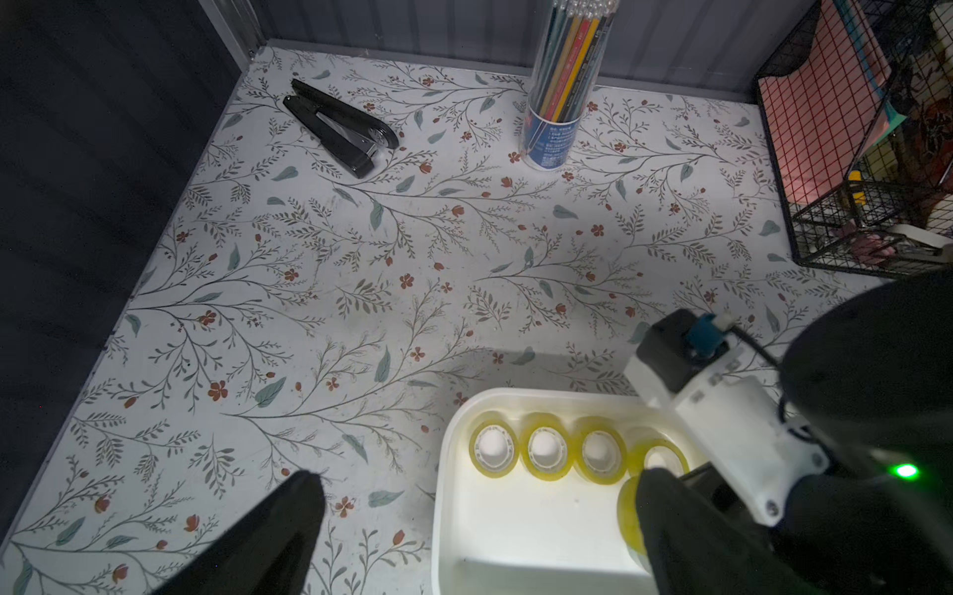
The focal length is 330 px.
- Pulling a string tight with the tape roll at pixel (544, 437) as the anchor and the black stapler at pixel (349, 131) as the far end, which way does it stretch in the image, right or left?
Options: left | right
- left
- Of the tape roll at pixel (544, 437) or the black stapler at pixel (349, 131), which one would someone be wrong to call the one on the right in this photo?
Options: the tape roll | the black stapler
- the black stapler
